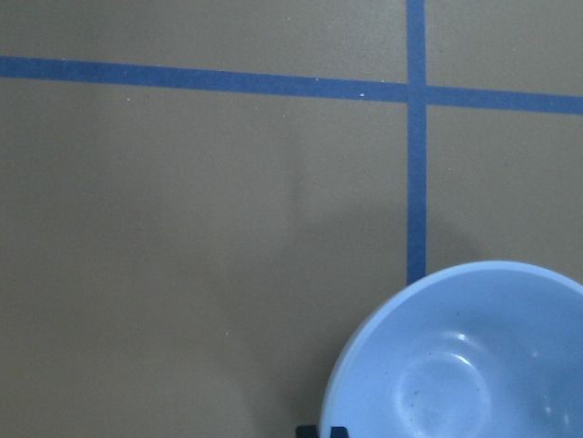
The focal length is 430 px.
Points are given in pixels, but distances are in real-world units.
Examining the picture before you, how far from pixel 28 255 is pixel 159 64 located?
10.6 cm

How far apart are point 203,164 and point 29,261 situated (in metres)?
0.089

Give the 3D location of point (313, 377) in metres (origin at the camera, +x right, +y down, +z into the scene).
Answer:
(0.010, 0.075, 0.202)

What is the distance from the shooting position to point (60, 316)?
0.625 ft

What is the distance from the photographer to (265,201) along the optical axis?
20.5cm

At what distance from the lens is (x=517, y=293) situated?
0.178 meters

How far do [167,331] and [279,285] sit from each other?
0.055 m

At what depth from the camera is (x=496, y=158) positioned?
0.220m

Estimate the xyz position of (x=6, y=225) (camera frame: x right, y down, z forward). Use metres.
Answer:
(-0.127, 0.003, 0.190)

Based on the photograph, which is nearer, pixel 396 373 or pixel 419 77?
pixel 396 373

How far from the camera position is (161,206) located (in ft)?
0.653

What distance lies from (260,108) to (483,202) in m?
0.122

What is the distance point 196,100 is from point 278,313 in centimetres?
10.8

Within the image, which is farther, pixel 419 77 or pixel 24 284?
pixel 419 77

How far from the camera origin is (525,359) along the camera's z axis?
0.628 ft

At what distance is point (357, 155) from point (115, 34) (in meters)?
0.128

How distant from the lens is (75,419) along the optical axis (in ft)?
0.618

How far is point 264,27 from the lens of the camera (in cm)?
21.0

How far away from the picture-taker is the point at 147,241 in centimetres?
19.7

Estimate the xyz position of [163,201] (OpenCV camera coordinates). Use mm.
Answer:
(-59, -8, 199)
